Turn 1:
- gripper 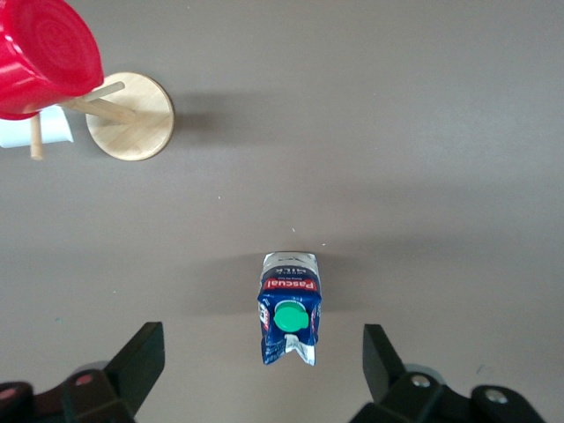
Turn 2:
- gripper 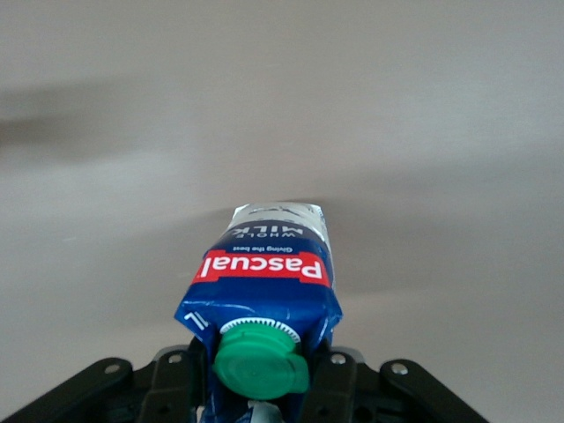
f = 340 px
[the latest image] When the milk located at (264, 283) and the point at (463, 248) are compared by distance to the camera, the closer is the milk located at (264, 283).
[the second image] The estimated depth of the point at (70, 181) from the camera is 13.7 inches.
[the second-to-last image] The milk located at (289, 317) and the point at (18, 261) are 18.4 inches apart.
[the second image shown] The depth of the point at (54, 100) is 13.3 inches.
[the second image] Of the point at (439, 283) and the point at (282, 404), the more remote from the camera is the point at (439, 283).
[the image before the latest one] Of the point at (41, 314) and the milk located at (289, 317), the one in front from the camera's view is the milk located at (289, 317).
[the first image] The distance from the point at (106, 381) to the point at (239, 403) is 21.5 inches.
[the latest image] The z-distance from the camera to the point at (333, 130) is 13.8 inches.
